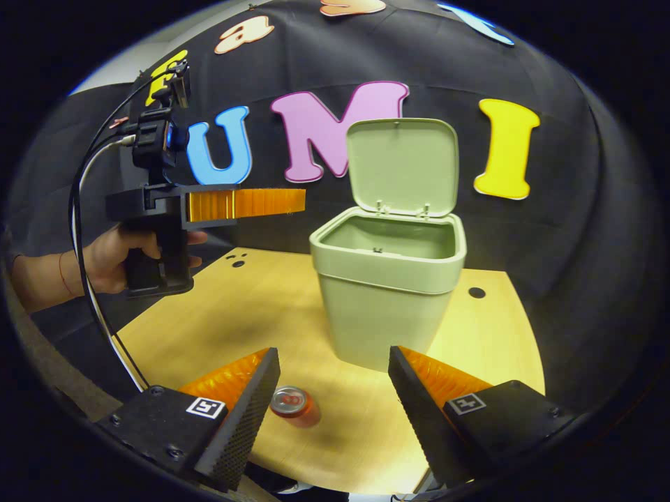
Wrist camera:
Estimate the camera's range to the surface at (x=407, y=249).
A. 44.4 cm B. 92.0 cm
A
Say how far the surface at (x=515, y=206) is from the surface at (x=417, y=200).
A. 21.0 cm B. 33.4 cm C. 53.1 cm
B
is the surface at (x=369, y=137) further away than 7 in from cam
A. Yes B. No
A
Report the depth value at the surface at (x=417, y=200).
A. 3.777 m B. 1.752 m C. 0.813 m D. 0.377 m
D
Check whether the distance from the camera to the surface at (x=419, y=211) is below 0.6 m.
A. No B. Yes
B
